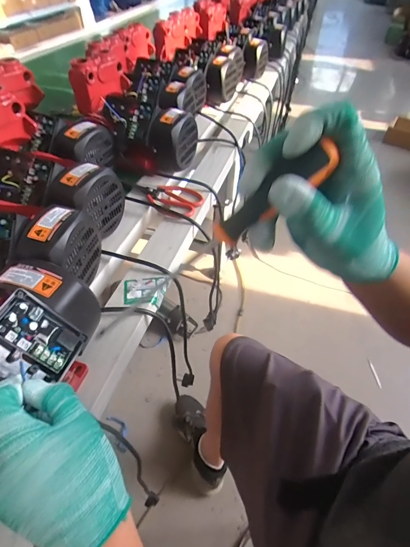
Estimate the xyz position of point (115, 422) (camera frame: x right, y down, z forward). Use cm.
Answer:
(-29.4, 48.9, 105.8)

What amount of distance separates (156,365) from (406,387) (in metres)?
0.88

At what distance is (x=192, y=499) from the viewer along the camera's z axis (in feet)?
3.04

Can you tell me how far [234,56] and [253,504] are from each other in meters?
1.24

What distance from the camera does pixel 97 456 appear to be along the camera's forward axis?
24.3 centimetres

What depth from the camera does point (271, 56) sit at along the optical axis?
1242mm

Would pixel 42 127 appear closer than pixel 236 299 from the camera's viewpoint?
Yes

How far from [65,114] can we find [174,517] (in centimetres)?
120.2

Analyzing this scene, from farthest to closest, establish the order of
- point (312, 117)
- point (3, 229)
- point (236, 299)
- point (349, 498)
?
point (236, 299), point (3, 229), point (349, 498), point (312, 117)

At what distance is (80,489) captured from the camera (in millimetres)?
223

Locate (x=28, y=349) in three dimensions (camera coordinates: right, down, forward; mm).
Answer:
(-169, 73, 308)

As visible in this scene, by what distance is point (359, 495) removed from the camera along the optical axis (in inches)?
13.71

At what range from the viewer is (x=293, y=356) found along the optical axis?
4.199 ft

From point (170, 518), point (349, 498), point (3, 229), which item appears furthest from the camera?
point (170, 518)

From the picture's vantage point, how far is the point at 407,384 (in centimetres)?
111.1

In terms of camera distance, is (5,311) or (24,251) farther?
(24,251)

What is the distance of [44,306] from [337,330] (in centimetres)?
112.3

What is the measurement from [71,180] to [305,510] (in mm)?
562

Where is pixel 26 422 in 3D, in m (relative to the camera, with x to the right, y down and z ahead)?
(-0.127, 0.106, 0.228)

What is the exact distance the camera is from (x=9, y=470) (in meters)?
0.21

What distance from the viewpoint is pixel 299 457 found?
473mm

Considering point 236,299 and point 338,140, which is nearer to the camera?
point 338,140

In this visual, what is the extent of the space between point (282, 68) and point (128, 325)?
1.46m
